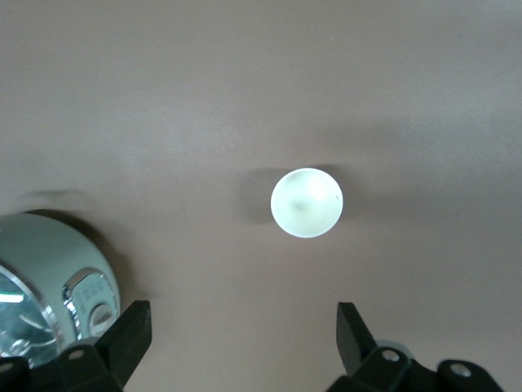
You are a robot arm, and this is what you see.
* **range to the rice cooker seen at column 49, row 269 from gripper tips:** 29.7 centimetres
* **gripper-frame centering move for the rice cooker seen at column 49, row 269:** left 23.0 centimetres, down 3.3 centimetres
